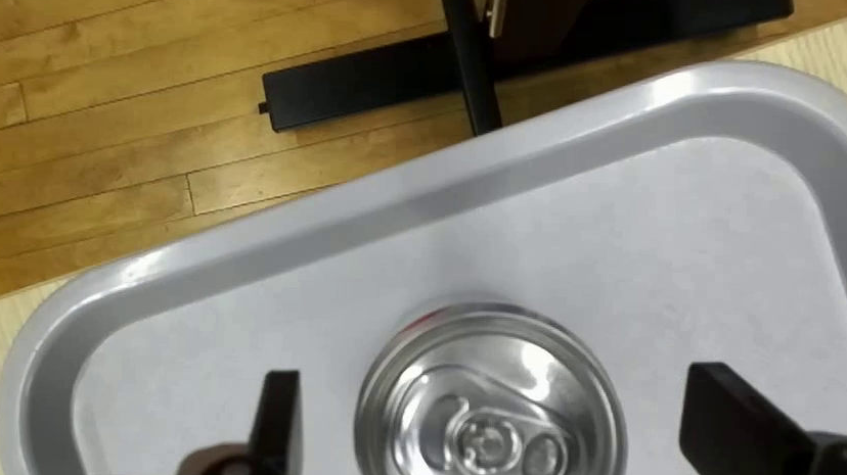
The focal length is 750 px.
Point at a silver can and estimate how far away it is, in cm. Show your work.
Location: (490, 423)
Edge pixels: (355, 438), (622, 420)
Apparent size = sqrt((622 - 355)^2 + (438 - 420)^2) = 268 px
Physical size ≈ 5.4 cm
Distance = focal length * physical size / apparent size = 750 * 5.4 / 268 = 15.1 cm
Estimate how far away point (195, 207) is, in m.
1.00
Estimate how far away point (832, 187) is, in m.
0.24
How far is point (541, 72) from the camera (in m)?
0.90
